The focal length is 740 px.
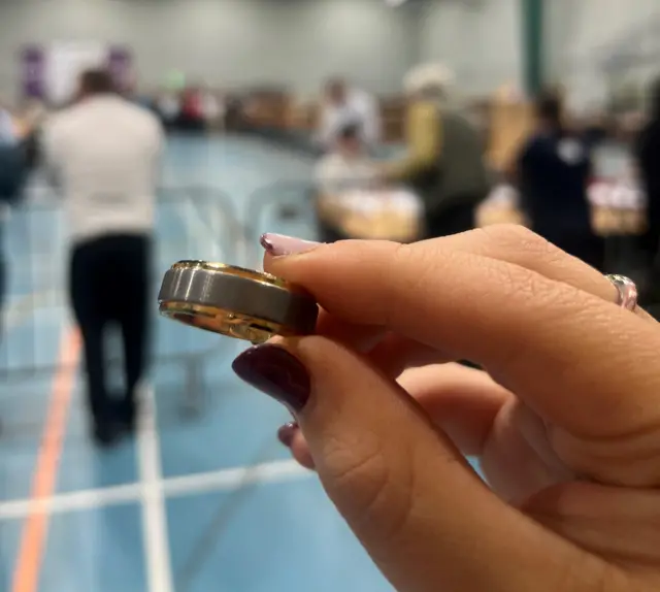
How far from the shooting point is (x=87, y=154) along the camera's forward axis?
9.89 ft

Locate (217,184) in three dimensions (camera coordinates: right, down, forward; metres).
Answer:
(-1.82, -1.81, 12.02)

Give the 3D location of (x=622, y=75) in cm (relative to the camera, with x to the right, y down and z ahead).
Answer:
(460, -347, 1171)

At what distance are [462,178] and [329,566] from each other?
2320mm

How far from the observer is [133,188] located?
123 inches

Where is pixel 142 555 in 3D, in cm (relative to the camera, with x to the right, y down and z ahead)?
(-64, 88, 253)

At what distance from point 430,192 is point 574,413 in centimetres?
358

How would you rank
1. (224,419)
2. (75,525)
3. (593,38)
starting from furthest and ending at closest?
(593,38)
(224,419)
(75,525)

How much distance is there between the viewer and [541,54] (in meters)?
13.2

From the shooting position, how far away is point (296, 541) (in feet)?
8.50

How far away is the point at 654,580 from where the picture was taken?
54cm

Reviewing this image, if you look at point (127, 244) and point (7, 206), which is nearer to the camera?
point (127, 244)

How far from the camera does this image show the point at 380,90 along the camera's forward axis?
22125 millimetres

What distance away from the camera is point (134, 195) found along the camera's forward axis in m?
3.14

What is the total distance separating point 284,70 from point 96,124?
19804mm

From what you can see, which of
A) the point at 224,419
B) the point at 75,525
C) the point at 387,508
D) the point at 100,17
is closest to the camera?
the point at 387,508

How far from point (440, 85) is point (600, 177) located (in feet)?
6.12

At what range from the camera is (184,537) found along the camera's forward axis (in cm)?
263

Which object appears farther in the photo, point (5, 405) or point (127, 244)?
point (5, 405)

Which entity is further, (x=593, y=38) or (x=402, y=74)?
(x=402, y=74)

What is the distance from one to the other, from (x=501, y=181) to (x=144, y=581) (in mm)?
4445

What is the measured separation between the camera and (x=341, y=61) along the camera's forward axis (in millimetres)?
22297

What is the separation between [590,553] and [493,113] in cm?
764
